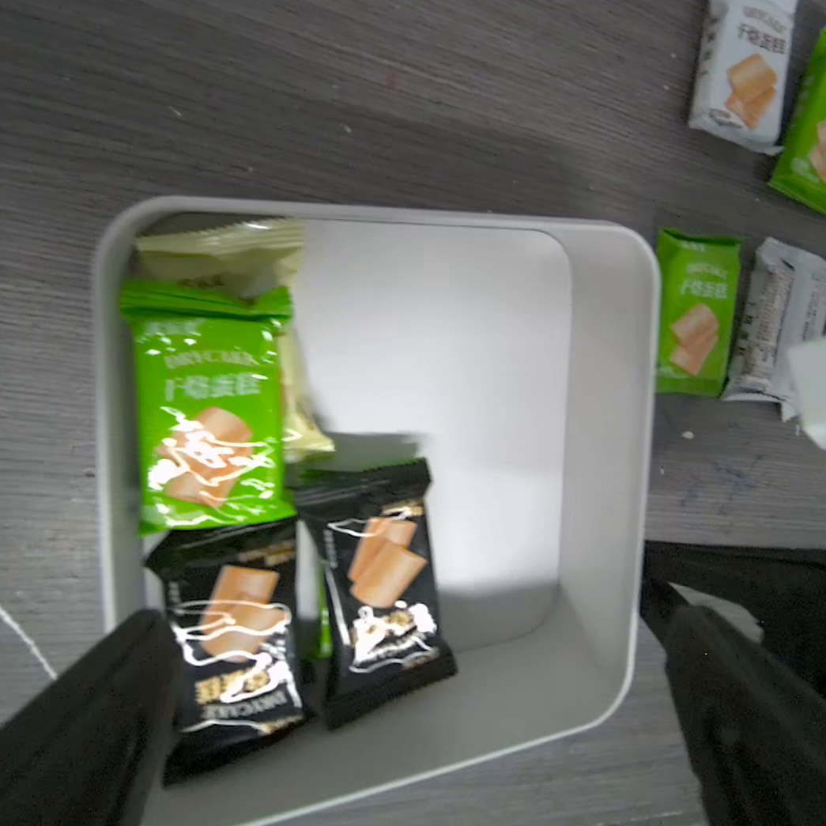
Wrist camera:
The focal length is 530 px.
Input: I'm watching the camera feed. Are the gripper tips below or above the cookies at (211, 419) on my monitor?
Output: Below.
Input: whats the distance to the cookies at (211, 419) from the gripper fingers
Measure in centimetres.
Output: About 9.9 centimetres.
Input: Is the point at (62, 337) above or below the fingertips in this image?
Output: Above.
